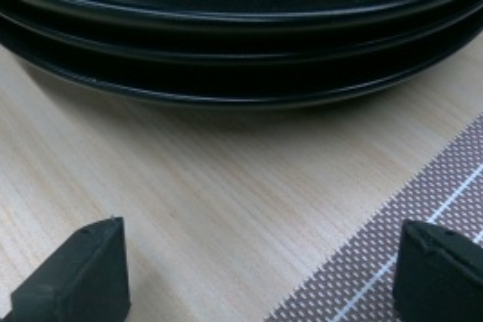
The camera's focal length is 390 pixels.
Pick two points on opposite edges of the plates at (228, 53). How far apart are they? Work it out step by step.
Real size ~ 12.7 cm
Opposite edges: (15, 53), (451, 53)
Apparent size = 451 - 15 = 436 px
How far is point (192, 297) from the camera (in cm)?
10.5
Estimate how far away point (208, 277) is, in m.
0.108
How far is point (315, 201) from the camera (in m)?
0.120
